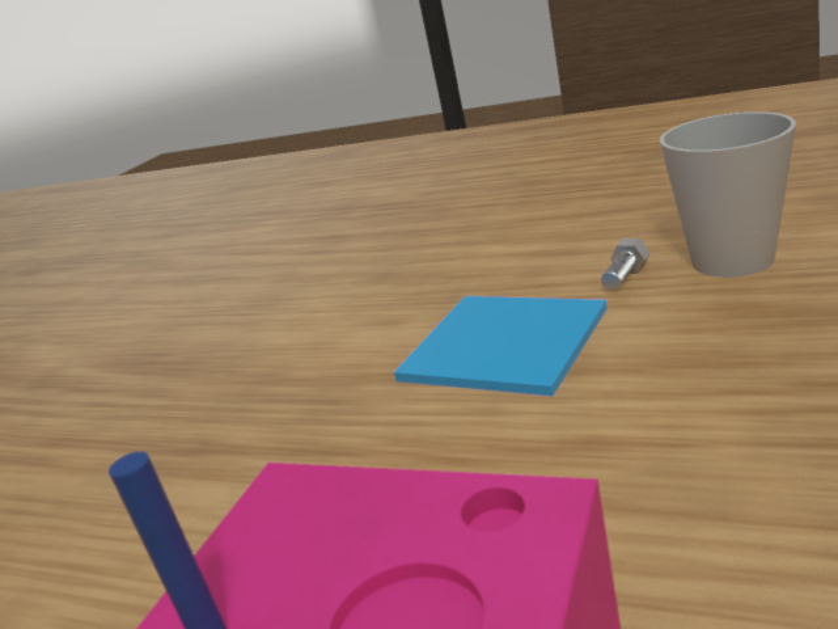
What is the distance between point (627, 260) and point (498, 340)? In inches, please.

3 inches

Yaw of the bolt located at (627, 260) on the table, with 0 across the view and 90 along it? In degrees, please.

58 degrees

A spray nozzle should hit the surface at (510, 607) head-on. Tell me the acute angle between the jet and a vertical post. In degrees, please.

0 degrees

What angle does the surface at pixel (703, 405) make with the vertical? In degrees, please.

90 degrees

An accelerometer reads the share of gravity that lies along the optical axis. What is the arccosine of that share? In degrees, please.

65 degrees

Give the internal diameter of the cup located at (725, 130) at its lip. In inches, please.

2 inches

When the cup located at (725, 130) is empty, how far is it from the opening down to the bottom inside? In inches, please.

2 inches

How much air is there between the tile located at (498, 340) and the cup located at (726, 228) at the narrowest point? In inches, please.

2 inches

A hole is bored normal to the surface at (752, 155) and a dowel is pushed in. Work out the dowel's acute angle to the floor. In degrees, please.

8 degrees

